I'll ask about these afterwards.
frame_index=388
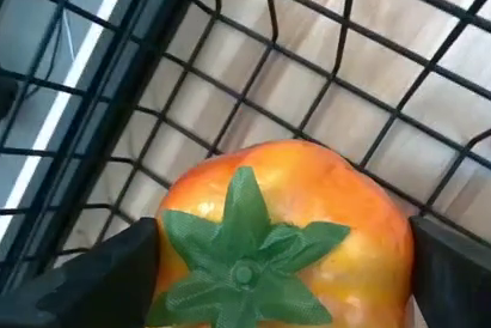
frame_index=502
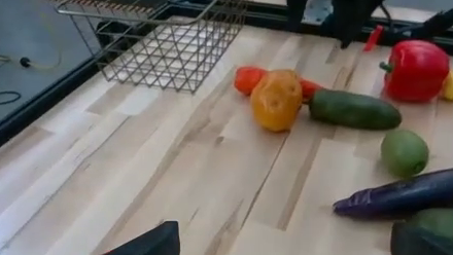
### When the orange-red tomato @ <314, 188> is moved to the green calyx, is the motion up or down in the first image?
Down.

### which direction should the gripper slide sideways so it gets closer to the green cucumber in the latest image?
Right.

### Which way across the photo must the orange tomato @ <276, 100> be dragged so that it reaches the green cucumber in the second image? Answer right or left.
Right.

